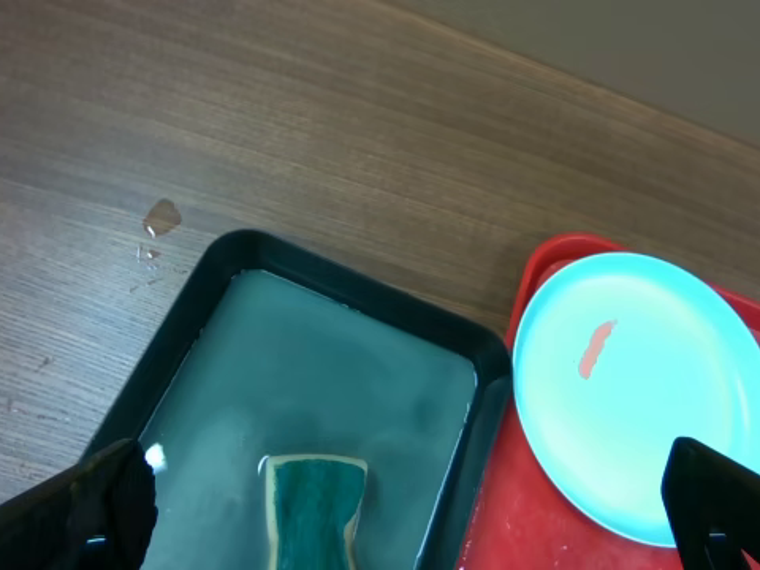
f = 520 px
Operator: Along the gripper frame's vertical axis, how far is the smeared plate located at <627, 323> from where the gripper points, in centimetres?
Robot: Down: 11.0 centimeters
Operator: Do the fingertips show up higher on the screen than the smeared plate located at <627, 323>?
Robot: No
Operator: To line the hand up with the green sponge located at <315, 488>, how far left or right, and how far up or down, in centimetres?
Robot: Left: 4.9 centimeters, down: 14.3 centimeters
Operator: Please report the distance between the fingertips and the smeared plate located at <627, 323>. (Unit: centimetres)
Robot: 30.5 centimeters
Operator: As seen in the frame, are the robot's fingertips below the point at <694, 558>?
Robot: No
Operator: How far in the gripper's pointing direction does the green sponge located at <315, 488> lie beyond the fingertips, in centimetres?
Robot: 12.5 centimeters
